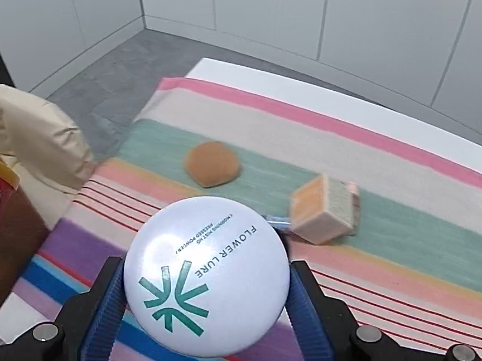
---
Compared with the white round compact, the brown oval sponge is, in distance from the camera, farther.
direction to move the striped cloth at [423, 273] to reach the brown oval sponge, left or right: left
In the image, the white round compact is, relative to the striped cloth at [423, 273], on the left.
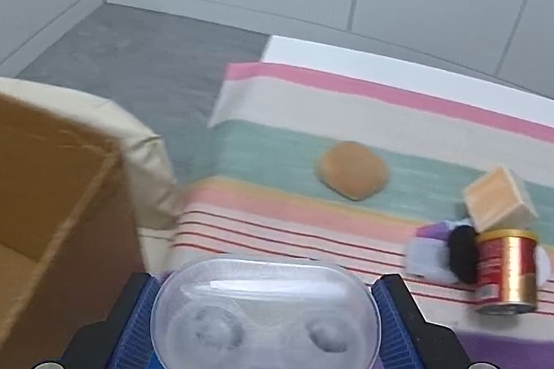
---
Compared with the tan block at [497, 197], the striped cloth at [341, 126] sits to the left in the photo.
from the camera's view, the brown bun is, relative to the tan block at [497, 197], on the left.
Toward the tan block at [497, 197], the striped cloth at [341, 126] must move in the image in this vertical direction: down.
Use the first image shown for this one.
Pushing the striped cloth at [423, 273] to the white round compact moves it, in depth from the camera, closer
